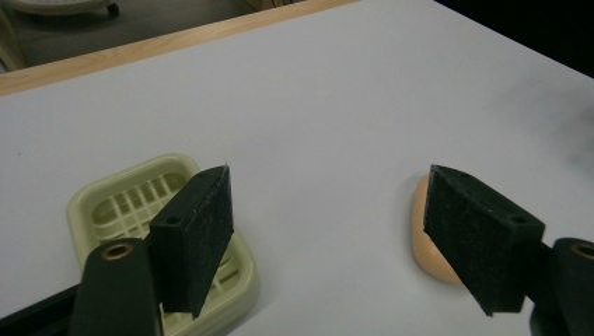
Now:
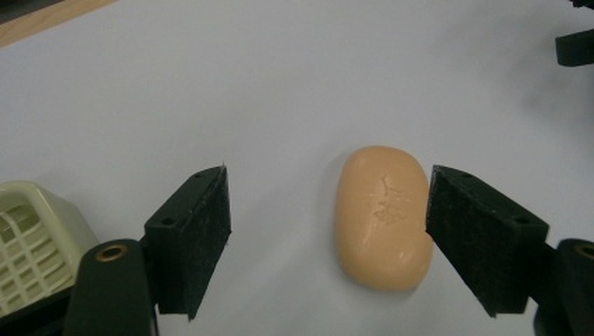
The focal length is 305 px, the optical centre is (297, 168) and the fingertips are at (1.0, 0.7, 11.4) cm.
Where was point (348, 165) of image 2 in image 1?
[419, 185]
